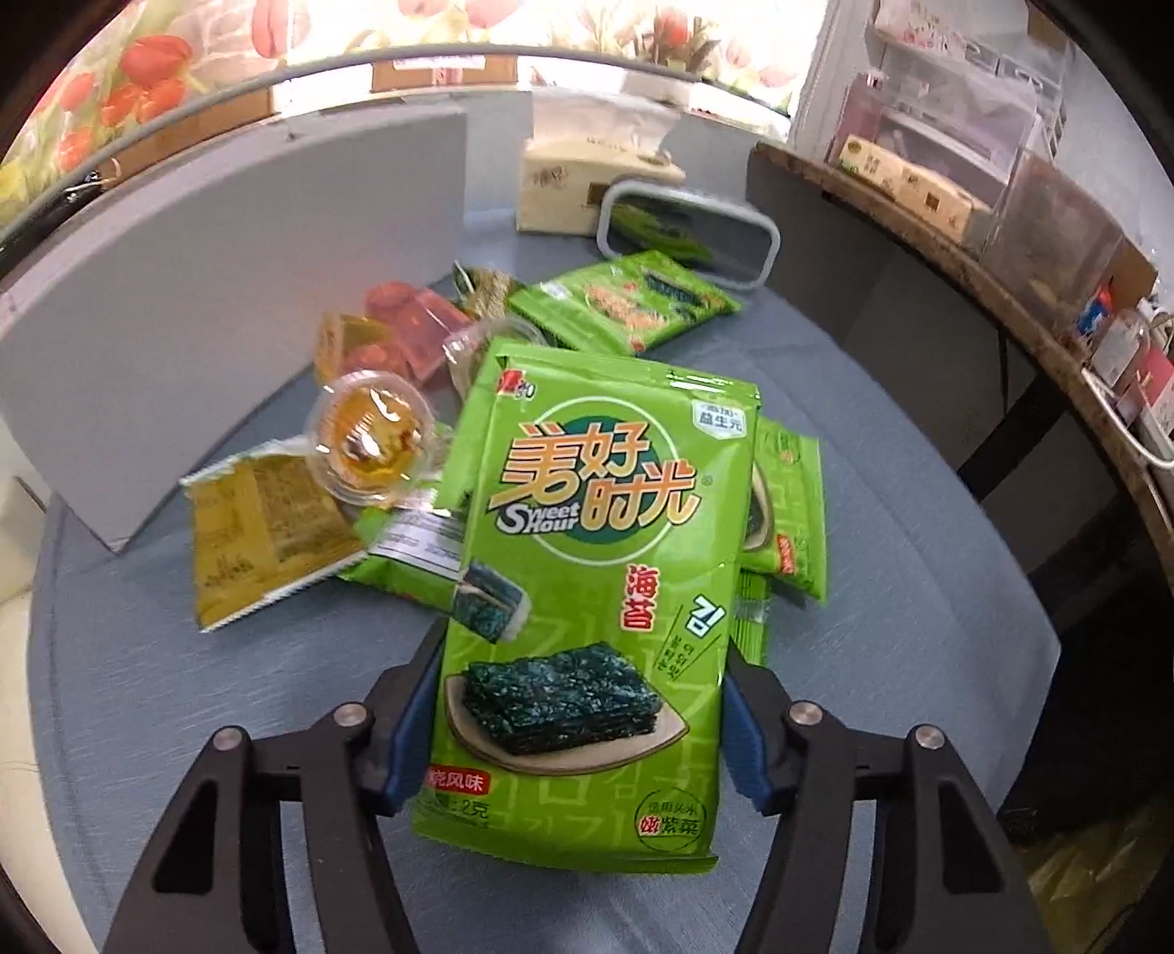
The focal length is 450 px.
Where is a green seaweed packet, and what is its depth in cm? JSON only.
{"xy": [577, 730], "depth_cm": 8.9}
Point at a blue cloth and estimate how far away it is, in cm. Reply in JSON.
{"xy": [931, 627], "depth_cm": 16.6}
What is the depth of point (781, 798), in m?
0.060
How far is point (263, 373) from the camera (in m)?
0.177
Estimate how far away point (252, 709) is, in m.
0.112
